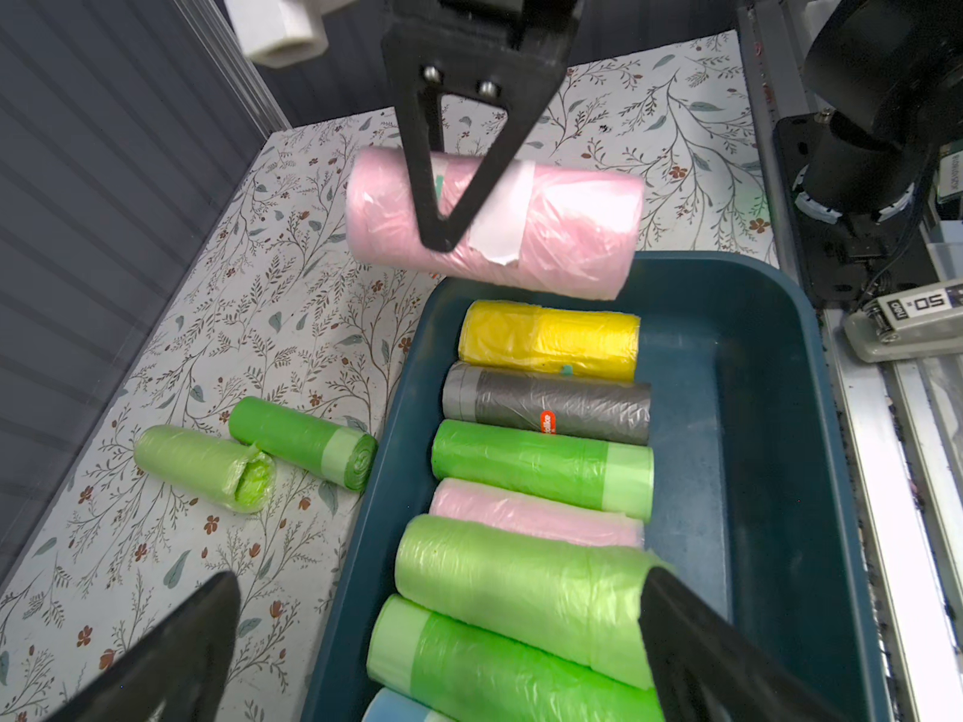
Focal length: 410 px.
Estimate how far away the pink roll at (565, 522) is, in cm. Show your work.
Actual size ~ 12.5 cm
Edge pixels: (435, 494), (643, 539)
Size in pixels = sqrt((643 - 435)**2 + (539 - 494)**2) = 213 px
Distance from the camera = focal length * actual size / size in pixels = 410 * 12.5 / 213 = 24.1 cm
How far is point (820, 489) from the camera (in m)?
0.200
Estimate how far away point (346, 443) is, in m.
0.329
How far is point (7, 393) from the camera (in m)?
0.450
